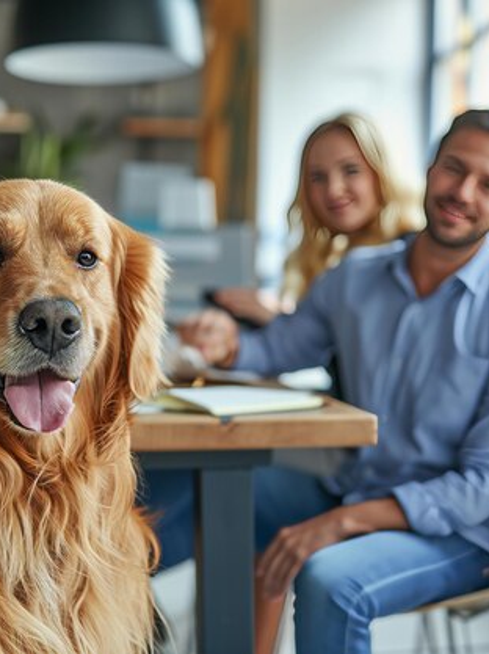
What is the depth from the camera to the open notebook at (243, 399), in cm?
156.4
